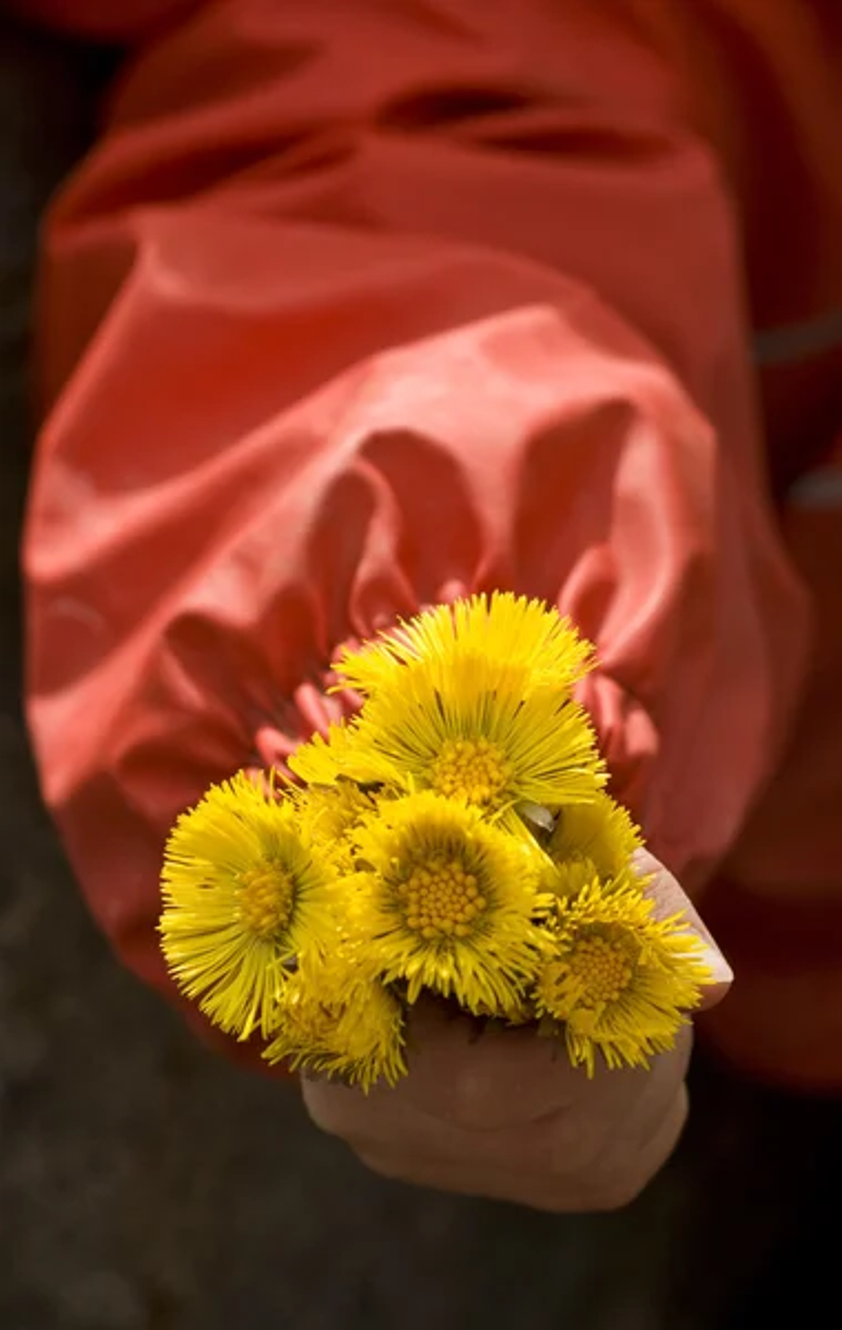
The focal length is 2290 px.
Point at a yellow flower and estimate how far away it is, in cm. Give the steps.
Location: (464, 739)
Edges: (304, 745), (594, 743)
Apparent size = √((594 − 304)² + (745 − 743)²) = 290 px
Physical size ≈ 4.3 cm
Depth = focal length × physical size ÷ apparent size = 2290 × 4.3 ÷ 290 = 34.0 cm
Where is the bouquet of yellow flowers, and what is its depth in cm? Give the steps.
Location: (430, 865)
Edges: (165, 940), (625, 812)
Apparent size = √((625 − 165)² + (940 − 812)²) = 477 px
Physical size ≈ 7.0 cm
Depth = focal length × physical size ÷ apparent size = 2290 × 7.0 ÷ 477 = 33.6 cm
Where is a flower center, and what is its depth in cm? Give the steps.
Location: (442, 898)
Edges: (402, 883), (479, 914)
Apparent size = √((479 − 402)² + (914 − 883)²) = 83 px
Physical size ≈ 1.2 cm
Depth = focal length × physical size ÷ apparent size = 2290 × 1.2 ÷ 83 = 33.1 cm
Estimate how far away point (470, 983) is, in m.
0.325
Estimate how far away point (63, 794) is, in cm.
48.3
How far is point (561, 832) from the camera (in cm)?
34.1
